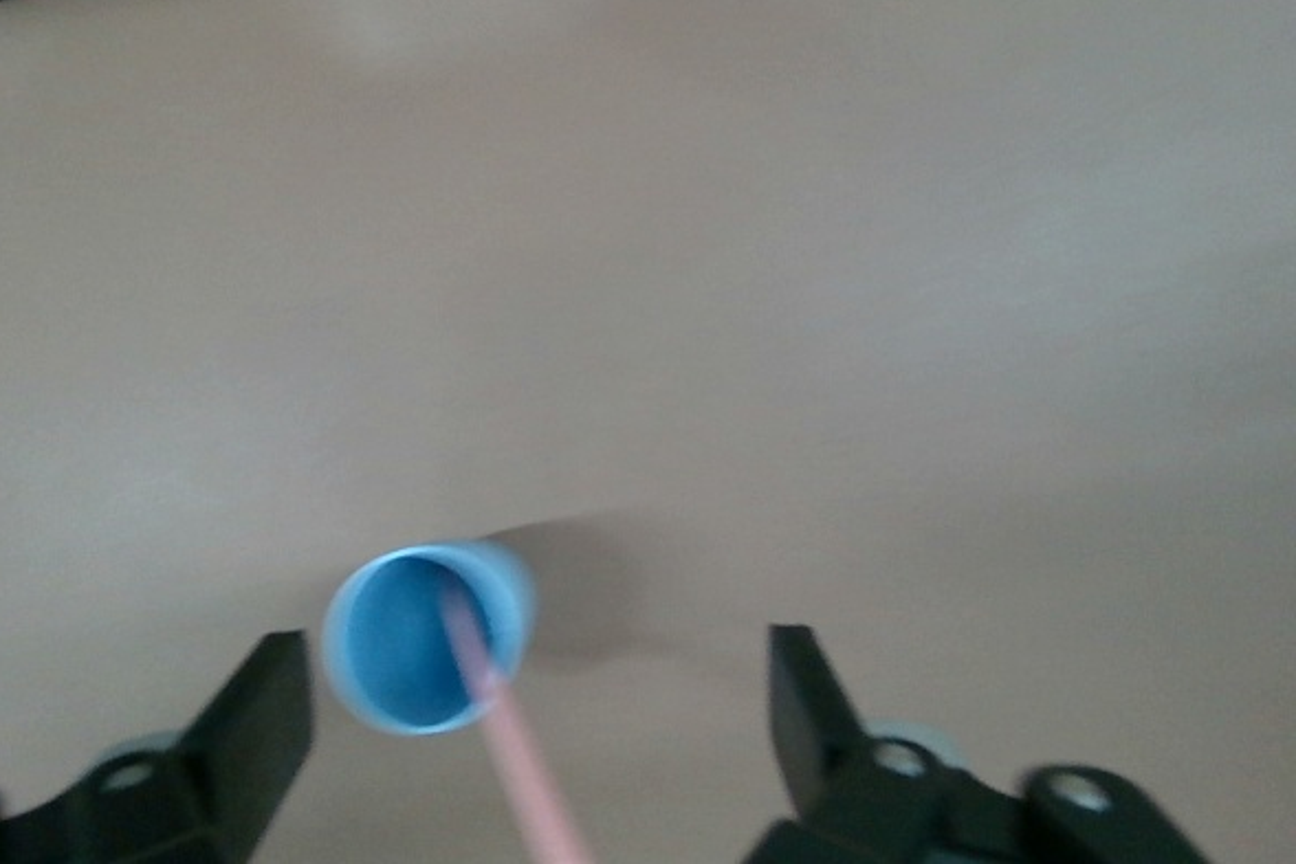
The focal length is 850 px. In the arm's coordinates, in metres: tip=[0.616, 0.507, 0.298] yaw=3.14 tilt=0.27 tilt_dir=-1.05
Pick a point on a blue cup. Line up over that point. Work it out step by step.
Blue cup: pixel (388, 660)
Where the gripper would land: (649, 516)
Error right in the picture: about -0.114 m
Error up in the picture: about -0.057 m
Picture right, in the arm's axes = (cos(yaw), sin(yaw)) = (cos(3.14), sin(3.14)) = (-1.000, 0.002)
Picture up, in the arm's axes = (-sin(yaw), cos(yaw)) = (-0.002, -1.000)
Move = error right * picture right + error up * picture up = -0.114 * (-1.000, 0.002) + (-0.057) * (-0.002, -1.000) = (0.114, 0.057) m
New position = tip + move = (0.616, 0.507) + (0.114, 0.057) = (0.730, 0.564) m
Length of the move = sqrt(0.114^2 + 0.057^2) = 0.127 m
Lined up to begin with (within 0.02 m)? 0.127 >= 0.02, so no
